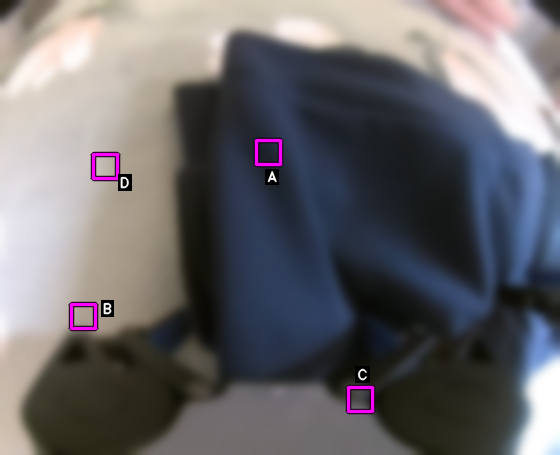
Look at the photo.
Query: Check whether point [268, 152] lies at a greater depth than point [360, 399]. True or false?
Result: true
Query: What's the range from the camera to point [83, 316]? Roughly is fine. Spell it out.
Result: thirteen centimetres
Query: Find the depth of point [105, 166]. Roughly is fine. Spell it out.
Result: fifteen centimetres
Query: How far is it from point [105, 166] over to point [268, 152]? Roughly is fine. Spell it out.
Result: thirteen centimetres
